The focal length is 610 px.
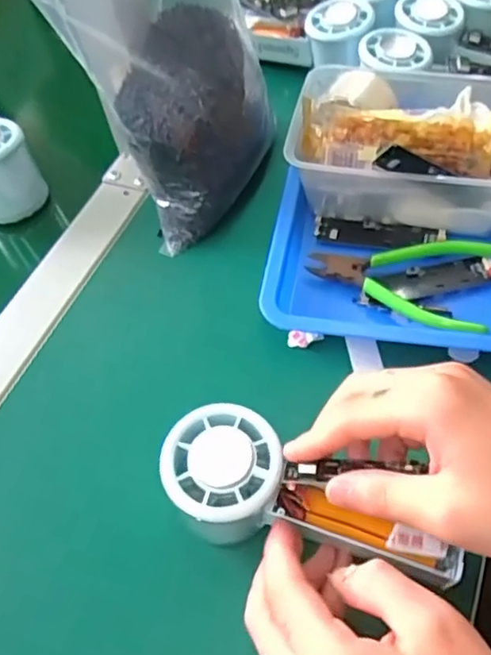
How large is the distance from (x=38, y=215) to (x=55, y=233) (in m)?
0.03

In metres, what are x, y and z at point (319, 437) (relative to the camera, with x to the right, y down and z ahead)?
(0.034, 0.051, 0.282)

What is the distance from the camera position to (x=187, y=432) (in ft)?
1.00

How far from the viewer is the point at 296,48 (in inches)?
21.02

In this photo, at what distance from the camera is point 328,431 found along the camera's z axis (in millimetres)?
278

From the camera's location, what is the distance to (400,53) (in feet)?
1.53

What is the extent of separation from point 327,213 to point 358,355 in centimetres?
11.9

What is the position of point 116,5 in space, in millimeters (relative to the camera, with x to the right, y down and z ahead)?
(-81, -203, 392)

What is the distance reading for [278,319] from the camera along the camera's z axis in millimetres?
379

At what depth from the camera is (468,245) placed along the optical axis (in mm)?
402

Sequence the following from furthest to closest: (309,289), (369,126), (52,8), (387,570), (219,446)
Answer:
(309,289), (369,126), (52,8), (219,446), (387,570)

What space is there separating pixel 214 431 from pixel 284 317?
4.00 inches

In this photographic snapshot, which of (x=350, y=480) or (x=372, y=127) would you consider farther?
(x=372, y=127)

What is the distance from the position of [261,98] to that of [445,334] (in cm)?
21.9

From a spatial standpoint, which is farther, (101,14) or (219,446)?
(101,14)

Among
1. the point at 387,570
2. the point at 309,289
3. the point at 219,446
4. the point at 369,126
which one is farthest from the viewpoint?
the point at 309,289

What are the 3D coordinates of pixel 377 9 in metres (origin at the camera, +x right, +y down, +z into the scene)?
(0.110, -0.263, 0.500)

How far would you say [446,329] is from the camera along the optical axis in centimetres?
36.6

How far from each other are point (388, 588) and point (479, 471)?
6.1 cm

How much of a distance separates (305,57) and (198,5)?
0.12 meters

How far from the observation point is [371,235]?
43.4cm

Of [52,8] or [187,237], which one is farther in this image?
[187,237]

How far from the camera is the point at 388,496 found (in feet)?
0.86
